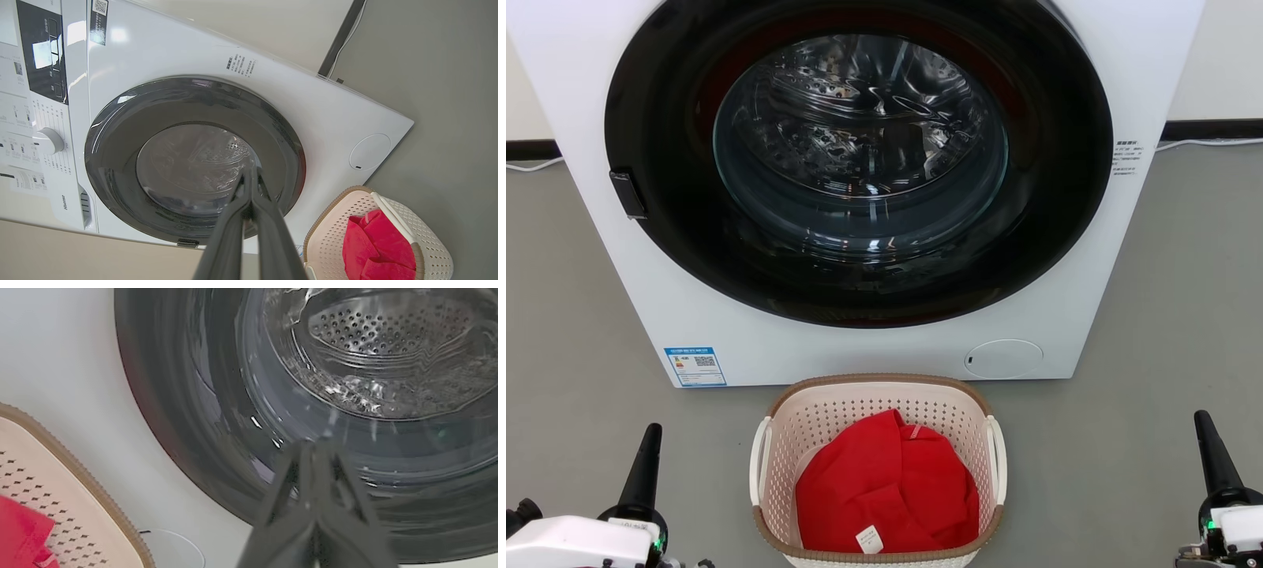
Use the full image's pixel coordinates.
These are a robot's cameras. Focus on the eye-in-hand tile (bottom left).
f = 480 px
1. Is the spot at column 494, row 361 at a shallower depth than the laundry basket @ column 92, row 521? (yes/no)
Yes.
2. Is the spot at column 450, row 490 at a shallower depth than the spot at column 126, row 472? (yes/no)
Yes.
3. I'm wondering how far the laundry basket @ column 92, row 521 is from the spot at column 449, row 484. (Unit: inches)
13.7
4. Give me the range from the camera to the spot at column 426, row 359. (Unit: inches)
16.8
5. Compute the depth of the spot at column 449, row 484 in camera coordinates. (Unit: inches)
17.8
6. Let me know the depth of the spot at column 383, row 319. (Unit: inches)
16.1
